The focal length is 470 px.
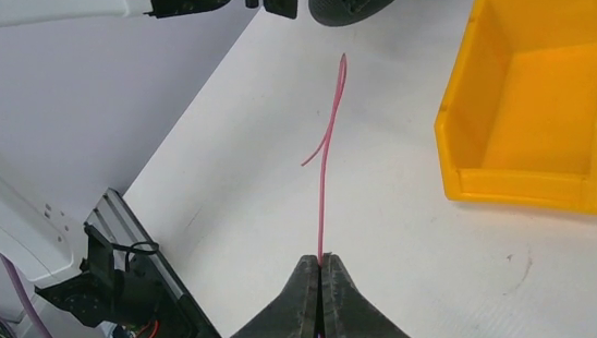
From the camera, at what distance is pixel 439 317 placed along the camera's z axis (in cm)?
36.9

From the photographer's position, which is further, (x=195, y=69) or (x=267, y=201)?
(x=195, y=69)

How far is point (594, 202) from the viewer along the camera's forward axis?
1.005 feet

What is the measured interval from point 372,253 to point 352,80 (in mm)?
233

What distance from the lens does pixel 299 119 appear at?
60.5 cm

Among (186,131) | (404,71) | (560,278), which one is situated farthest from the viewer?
(186,131)

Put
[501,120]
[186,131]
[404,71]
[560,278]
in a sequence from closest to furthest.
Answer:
[560,278] < [501,120] < [404,71] < [186,131]

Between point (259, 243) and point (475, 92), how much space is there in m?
0.286

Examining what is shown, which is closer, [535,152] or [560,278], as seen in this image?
[560,278]

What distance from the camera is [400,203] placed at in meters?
0.448

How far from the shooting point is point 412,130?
1.582 feet

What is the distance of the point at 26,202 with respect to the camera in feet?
1.479

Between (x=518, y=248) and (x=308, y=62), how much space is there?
0.393 metres

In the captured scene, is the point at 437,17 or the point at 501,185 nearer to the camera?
the point at 501,185

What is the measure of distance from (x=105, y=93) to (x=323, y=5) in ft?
1.234

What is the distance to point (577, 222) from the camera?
0.339 meters

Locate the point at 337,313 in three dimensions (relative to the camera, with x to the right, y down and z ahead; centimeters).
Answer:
(0.8, 2.8, 9.1)

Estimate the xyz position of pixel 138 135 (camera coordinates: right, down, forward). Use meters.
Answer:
(-0.276, -0.056, 0.839)

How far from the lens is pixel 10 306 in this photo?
83.6 cm

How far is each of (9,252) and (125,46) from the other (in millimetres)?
416

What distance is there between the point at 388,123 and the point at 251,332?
0.444 metres

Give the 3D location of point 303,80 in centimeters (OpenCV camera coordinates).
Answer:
(0.8, -11.8, 64.2)

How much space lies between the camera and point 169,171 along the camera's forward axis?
0.744 m
